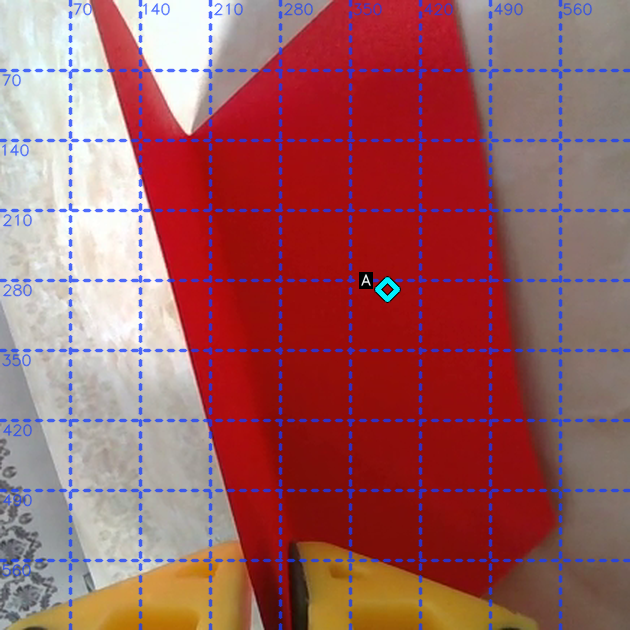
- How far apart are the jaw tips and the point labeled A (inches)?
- roughly 2.2 inches
